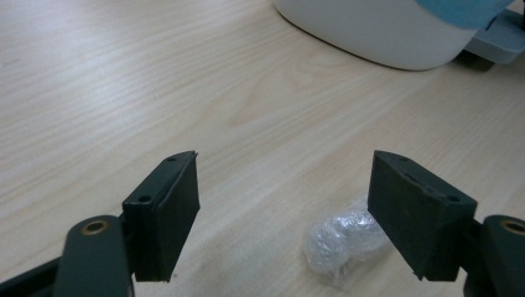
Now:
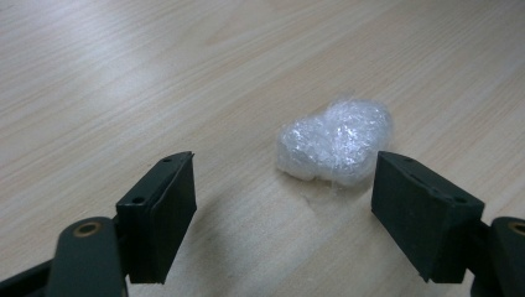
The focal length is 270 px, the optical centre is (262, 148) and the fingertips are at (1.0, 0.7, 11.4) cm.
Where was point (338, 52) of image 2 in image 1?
[360, 146]
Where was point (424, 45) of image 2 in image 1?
[439, 143]
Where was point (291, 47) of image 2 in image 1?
[315, 136]
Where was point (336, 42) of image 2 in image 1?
[357, 134]
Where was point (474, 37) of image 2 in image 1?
[484, 138]
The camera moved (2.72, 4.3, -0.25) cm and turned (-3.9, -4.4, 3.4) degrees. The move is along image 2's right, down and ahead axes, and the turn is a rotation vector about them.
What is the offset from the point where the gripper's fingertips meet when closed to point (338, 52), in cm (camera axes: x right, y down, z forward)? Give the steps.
Same point in image 1: (360, 146)
Lens distortion: small
Corrected for the turn = (360, 146) rotated by (3.9, 4.4, -3.4) degrees = (384, 121)
Disparity in y = 121 - 52 = 69 px
Pixels from centre = 121 - 148 = -27 px
Depth = (focal length × move down - pixels from centre × move ahead) / disparity = (270 × 4.3 - (-27) × (-0.25)) / 69 = (1161 - 6.75) / 69 = 1154.25 / 69 = 16.7 cm
Right of the camera = (x - centre x) × depth / focal length = (338 - 262) × 16.7 / 270 = 4.7 cm
Down from the camera = (y - centre y) × depth / focal length = (52 - 148) × 16.7 / 270 = -5.9 cm
Offset = (right, down, depth) - fingertips = (4.7, -5.9, 16.7) - (1.0, 0.7, 11.4) = (3.7, -6.6, 5.3) cm
Is that point where the fingertips would close? no
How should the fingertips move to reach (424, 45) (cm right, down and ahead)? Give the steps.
Same point in image 1: (439, 143)
Lens distortion: small
Corrected for the turn = (439, 143) rotated by (3.9, 4.4, -3.4) degrees = (470, 112)
Disparity in y = 112 - 45 = 67 px
Pixels from centre = 112 - 148 = -36 px
Depth = (focal length × move down - pixels from centre × move ahead) / disparity = (270 × 4.3 - (-36) × (-0.25)) / 67 = (1161 - 9) / 67 = 1152 / 67 = 17.2 cm
Right of the camera ≈ 10.4 cm
Down from the camera ≈ -6.7 cm
Offset = (right, down, depth) - fingertips = (10.4, -6.7, 17.2) - (1.0, 0.7, 11.4) = (9.4, -7.4, 5.8) cm
Is that point where the fingertips would close? no
